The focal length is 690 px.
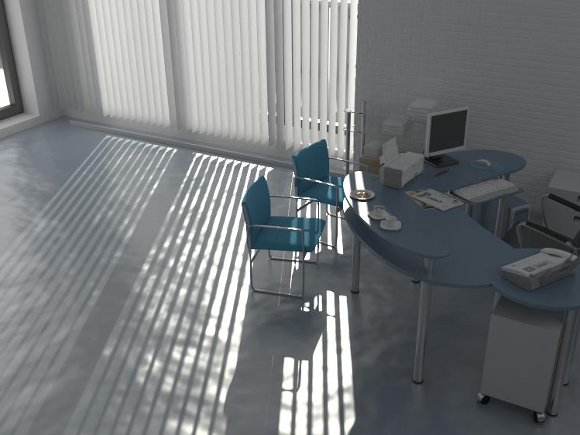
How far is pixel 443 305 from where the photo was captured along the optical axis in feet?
15.8

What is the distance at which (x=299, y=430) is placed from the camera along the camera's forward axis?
147 inches

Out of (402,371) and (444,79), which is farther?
(444,79)

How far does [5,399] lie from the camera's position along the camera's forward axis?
157 inches

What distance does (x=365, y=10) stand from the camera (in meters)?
6.15

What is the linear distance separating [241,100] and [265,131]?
0.42 metres

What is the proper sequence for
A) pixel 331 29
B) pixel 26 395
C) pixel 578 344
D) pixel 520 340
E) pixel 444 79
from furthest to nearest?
pixel 331 29, pixel 444 79, pixel 578 344, pixel 26 395, pixel 520 340

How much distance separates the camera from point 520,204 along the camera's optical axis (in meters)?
5.31

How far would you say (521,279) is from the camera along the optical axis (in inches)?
140

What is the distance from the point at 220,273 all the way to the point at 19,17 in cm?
472

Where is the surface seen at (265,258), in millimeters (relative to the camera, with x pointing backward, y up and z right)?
(-5456, -323, -190)

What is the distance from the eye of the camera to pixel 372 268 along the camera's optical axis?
5.28m

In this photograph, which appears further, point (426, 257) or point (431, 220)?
point (431, 220)

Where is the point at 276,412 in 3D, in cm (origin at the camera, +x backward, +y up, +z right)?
(-385, -110, -8)

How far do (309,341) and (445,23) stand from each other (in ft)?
10.1

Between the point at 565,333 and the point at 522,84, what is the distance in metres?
2.82

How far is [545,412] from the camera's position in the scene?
3822 millimetres

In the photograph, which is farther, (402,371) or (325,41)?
(325,41)

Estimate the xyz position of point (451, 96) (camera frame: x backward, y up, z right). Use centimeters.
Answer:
(-607, 108, 143)

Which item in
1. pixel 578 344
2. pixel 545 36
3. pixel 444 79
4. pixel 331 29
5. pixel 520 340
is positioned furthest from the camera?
pixel 331 29

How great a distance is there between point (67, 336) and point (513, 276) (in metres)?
2.84

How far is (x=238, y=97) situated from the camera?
24.0 ft

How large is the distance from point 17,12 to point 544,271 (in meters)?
6.87
